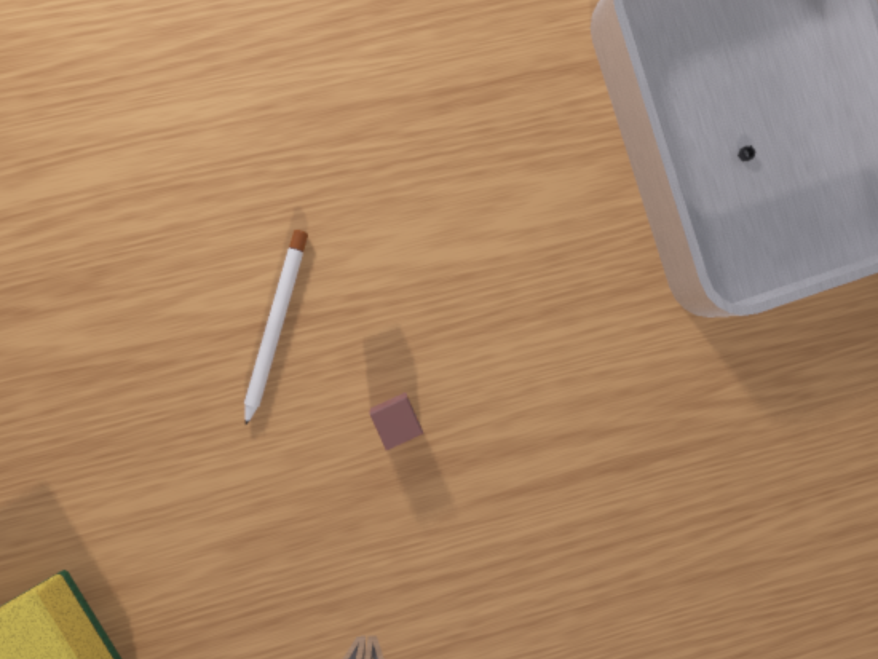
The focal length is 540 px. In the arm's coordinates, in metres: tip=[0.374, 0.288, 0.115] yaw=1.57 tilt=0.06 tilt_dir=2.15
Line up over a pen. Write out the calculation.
Pen: at (275, 323)
Where the gripper would land: (378, 471)
Gap right in the image: about -0.069 m
Gap up in the image: about 0.103 m
Image right, in the arm's axes = (cos(yaw), sin(yaw)) = (cos(1.57), sin(1.57)) = (0.001, 1.000)
Image up, in the arm's axes = (-sin(yaw), cos(yaw)) = (-1.000, 0.001)
Move = gap right * image right + gap up * image up = -0.069 * (0.001, 1.000) + 0.103 * (-1.000, 0.001) = (-0.103, -0.069) m
Target = tip + move = (0.374, 0.288) + (-0.103, -0.069) = (0.271, 0.219) m
Distance to move = sqrt((-0.103)^2 + (-0.069)^2) = 0.124 m
Lined up before moving (within 0.02 m)? 0.124 >= 0.02, so no
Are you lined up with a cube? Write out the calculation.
Cube: at (396, 422)
Where the gripper would land: (378, 471)
Gap right in the image: about 0.012 m
Gap up in the image: about 0.039 m
Image right, in the arm's axes = (cos(yaw), sin(yaw)) = (cos(1.57), sin(1.57)) = (0.001, 1.000)
Image up, in the arm's axes = (-sin(yaw), cos(yaw)) = (-1.000, 0.001)
Move = gap right * image right + gap up * image up = 0.012 * (0.001, 1.000) + 0.039 * (-1.000, 0.001) = (-0.039, 0.012) m
Target = tip + move = (0.374, 0.288) + (-0.039, 0.012) = (0.335, 0.300) m
Distance to move = sqrt((-0.039)^2 + 0.012^2) = 0.041 m
Lined up (within 0.02 m)? 0.041 >= 0.02, so no
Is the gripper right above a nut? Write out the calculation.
Nut: at (749, 150)
Where the gripper would land: (378, 471)
Gap right in the image: about 0.268 m
Gap up in the image: about 0.229 m
Image right, in the arm's axes = (cos(yaw), sin(yaw)) = (cos(1.57), sin(1.57)) = (0.001, 1.000)
Image up, in the arm's axes = (-sin(yaw), cos(yaw)) = (-1.000, 0.001)
Move = gap right * image right + gap up * image up = 0.268 * (0.001, 1.000) + 0.229 * (-1.000, 0.001) = (-0.229, 0.268) m
Target = tip + move = (0.374, 0.288) + (-0.229, 0.268) = (0.145, 0.556) m
Distance to move = sqrt((-0.229)^2 + 0.268^2) = 0.353 m
Lined up (within 0.02 m)? 0.353 >= 0.02, so no
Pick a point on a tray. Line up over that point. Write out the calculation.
Tray: at (771, 91)
Where the gripper would land: (378, 471)
Gap right in the image: about 0.287 m
Gap up in the image: about 0.274 m
Image right, in the arm's axes = (cos(yaw), sin(yaw)) = (cos(1.57), sin(1.57)) = (0.001, 1.000)
Image up, in the arm's axes = (-sin(yaw), cos(yaw)) = (-1.000, 0.001)
Move = gap right * image right + gap up * image up = 0.287 * (0.001, 1.000) + 0.274 * (-1.000, 0.001) = (-0.274, 0.287) m
Target = tip + move = (0.374, 0.288) + (-0.274, 0.287) = (0.100, 0.575) m
Distance to move = sqrt((-0.274)^2 + 0.287^2) = 0.397 m
Lined up before moving (within 0.02 m)? 0.397 >= 0.02, so no
